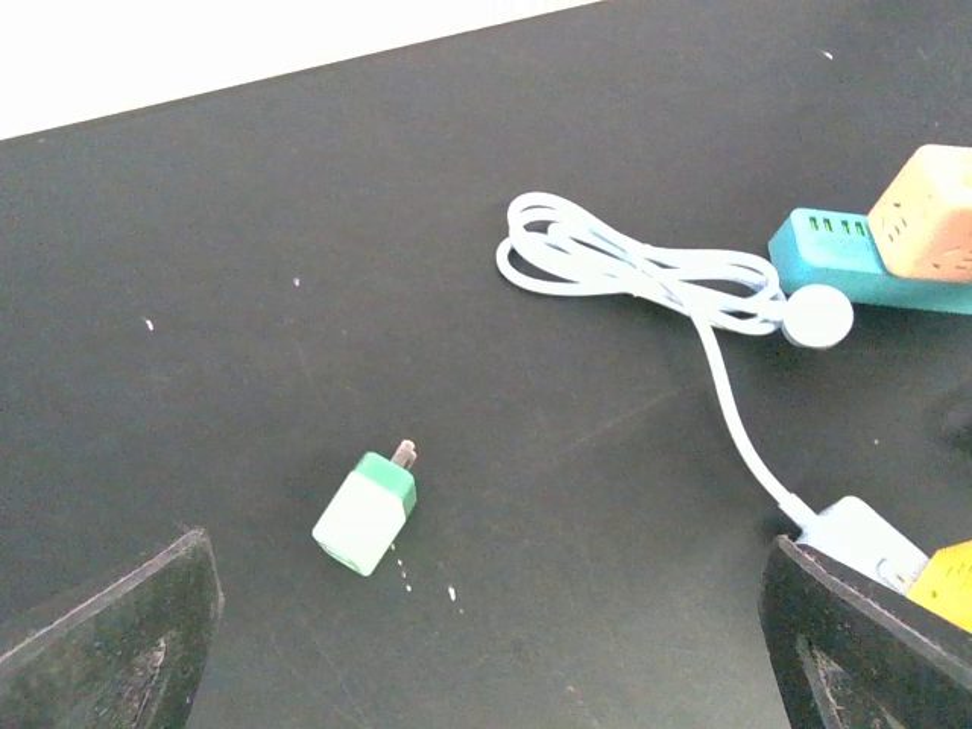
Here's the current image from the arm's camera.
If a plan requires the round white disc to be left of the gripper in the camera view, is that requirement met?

No.

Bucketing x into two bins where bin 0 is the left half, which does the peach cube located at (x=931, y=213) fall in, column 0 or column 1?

Column 1.

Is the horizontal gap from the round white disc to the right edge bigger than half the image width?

No.

